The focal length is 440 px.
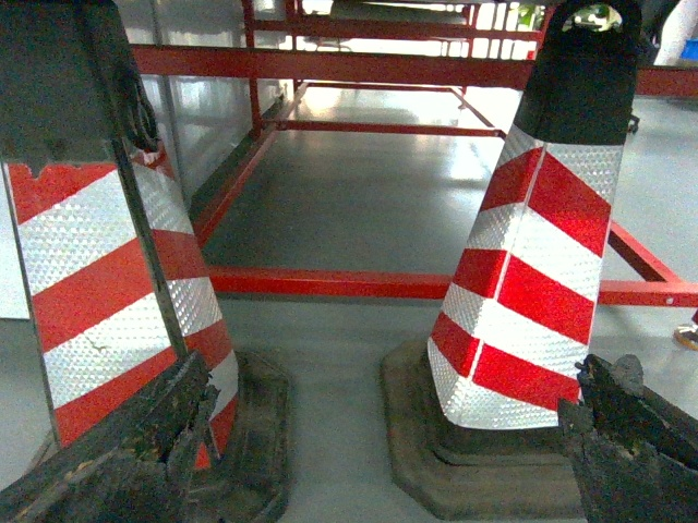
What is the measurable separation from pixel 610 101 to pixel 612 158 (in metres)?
0.06

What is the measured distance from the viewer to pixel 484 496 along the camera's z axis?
2.023ft

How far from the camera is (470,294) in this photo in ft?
2.00

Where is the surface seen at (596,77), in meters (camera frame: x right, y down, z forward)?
(0.243, -0.200, 0.450)

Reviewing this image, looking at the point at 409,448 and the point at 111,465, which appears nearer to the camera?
the point at 111,465

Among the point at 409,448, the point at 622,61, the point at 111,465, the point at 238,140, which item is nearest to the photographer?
the point at 111,465

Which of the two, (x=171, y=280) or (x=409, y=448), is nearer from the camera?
(x=171, y=280)

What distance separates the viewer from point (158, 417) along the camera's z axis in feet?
0.26

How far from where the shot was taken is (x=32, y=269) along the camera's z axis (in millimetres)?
421

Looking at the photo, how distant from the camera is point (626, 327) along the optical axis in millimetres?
1004

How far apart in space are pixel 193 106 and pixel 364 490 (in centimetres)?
114.8

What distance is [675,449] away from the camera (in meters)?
0.07

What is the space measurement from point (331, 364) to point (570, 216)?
521 mm

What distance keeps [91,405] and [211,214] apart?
71.0cm

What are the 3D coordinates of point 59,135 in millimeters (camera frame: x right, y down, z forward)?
(-257, -117, 375)

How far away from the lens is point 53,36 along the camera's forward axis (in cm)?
34.3

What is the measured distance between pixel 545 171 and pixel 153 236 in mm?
417

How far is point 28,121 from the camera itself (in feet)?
1.21

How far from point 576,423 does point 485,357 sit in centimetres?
49.4

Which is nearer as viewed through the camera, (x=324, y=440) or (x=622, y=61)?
(x=622, y=61)

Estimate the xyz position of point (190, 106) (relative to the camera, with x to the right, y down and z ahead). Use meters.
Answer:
(-0.489, -0.481, 1.271)

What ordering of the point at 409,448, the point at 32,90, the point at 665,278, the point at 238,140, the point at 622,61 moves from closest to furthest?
the point at 32,90 < the point at 622,61 < the point at 409,448 < the point at 665,278 < the point at 238,140

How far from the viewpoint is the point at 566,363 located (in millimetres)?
594
